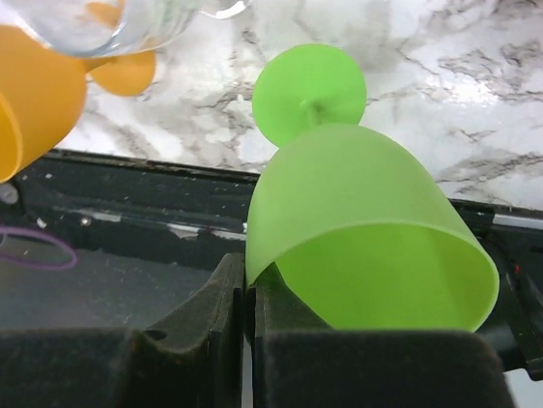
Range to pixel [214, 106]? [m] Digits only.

0.346

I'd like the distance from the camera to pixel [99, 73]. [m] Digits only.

0.349

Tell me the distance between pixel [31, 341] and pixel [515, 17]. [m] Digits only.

0.331

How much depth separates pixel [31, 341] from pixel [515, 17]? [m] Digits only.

0.231

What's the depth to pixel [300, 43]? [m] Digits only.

0.302

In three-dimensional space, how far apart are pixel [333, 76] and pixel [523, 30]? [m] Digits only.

0.148

